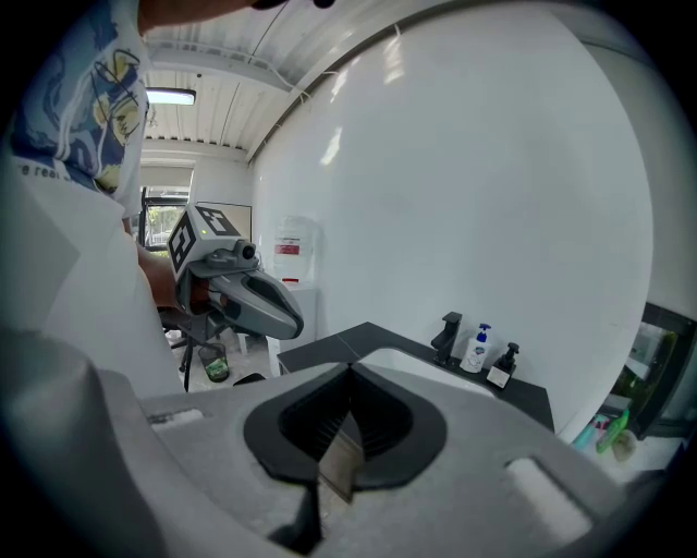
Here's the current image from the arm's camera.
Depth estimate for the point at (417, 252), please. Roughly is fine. Roughly 0.60 m
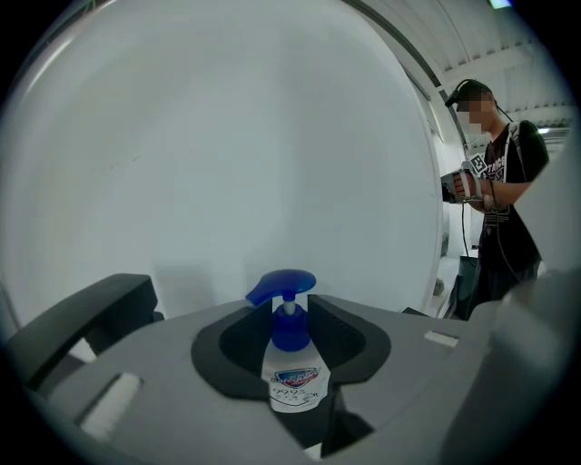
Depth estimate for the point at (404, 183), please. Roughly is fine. Roughly 0.21 m
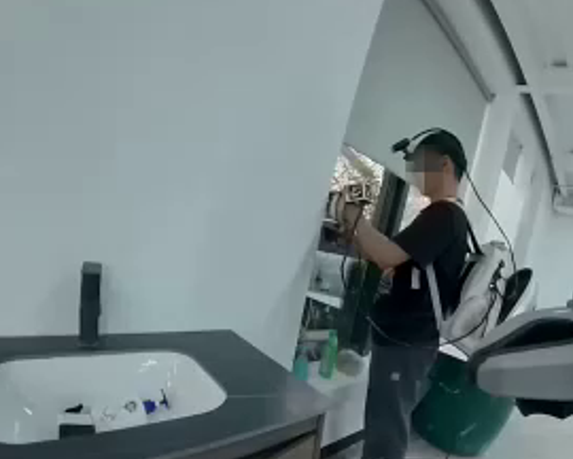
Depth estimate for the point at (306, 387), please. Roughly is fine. Roughly 0.65 m
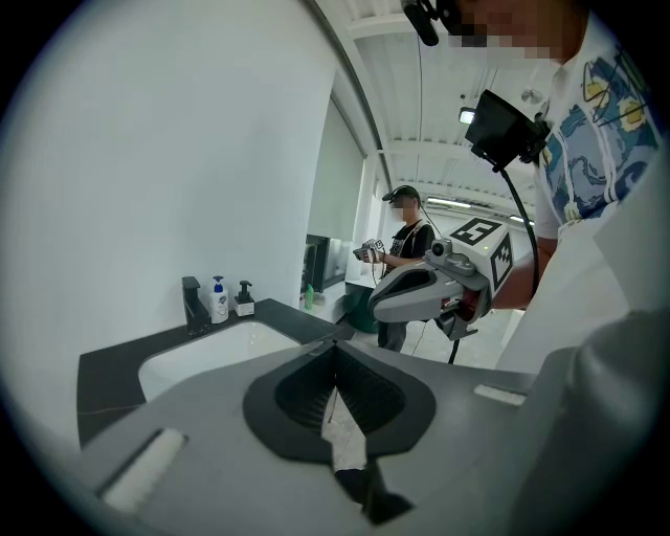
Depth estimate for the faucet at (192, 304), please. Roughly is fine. Roughly 0.35 m
